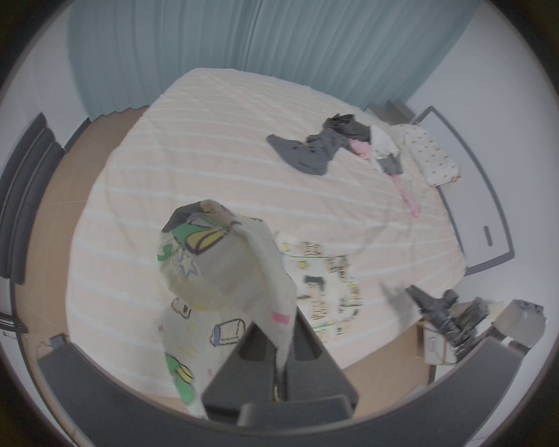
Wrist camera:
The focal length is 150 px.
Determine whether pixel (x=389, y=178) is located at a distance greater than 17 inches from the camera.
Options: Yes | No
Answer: Yes
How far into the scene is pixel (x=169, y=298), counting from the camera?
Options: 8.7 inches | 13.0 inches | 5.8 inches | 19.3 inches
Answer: 8.7 inches
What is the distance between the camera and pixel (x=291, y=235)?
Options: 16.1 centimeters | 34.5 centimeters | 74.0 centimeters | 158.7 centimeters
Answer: 34.5 centimeters
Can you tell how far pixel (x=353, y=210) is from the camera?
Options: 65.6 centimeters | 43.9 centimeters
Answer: 43.9 centimeters
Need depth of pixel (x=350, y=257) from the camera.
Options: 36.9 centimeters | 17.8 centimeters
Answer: 36.9 centimeters
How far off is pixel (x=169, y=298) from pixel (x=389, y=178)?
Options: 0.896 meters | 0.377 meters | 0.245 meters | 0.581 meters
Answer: 0.896 meters
